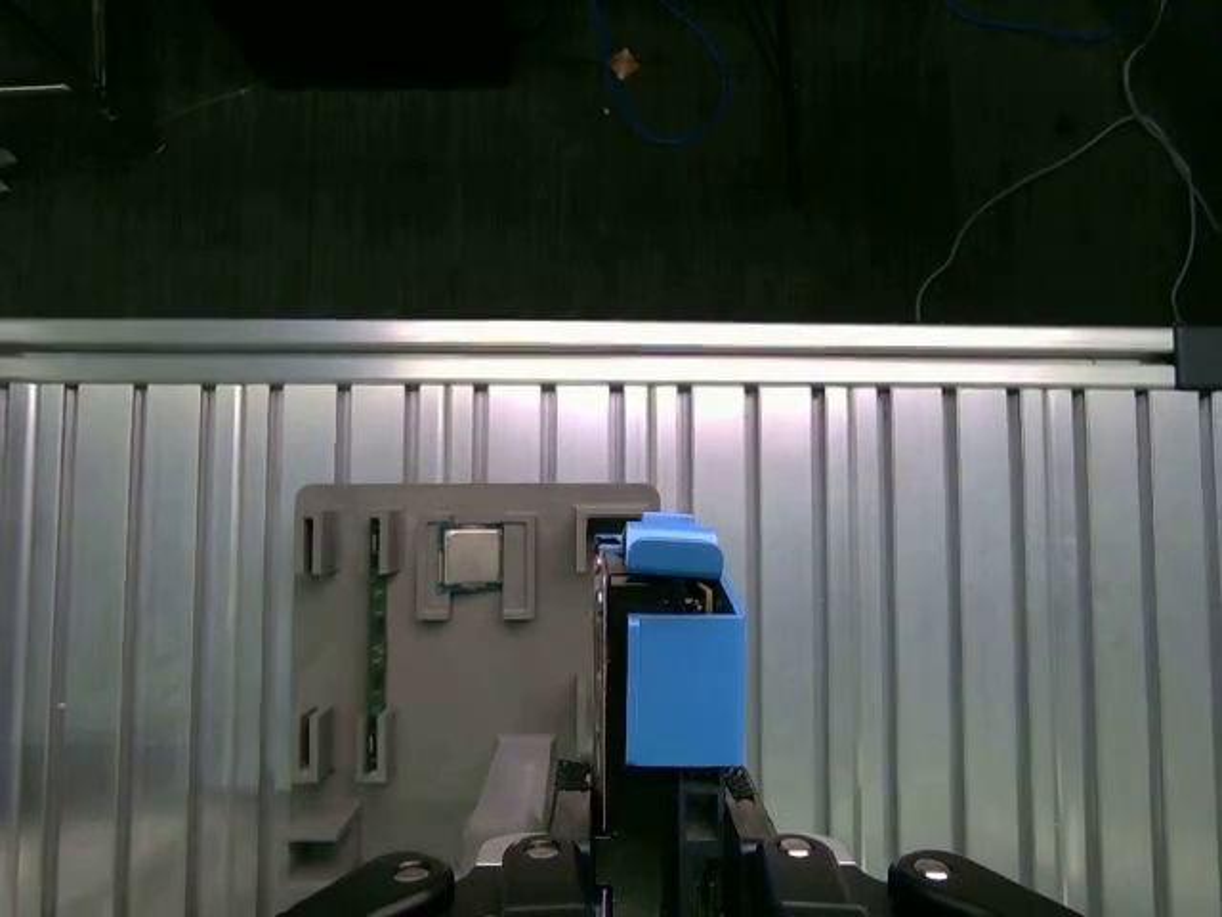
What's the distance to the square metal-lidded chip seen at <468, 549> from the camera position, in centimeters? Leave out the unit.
41.4
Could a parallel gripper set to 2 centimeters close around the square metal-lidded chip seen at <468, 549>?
No.
